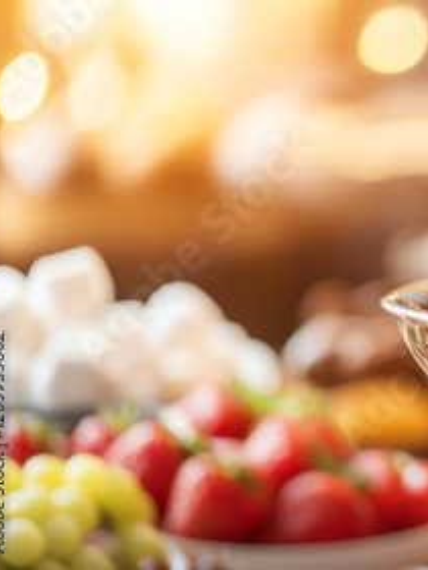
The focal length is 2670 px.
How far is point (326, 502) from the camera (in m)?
1.120
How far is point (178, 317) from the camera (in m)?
1.433
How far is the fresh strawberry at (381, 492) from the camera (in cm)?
116.0
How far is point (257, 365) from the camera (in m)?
1.552
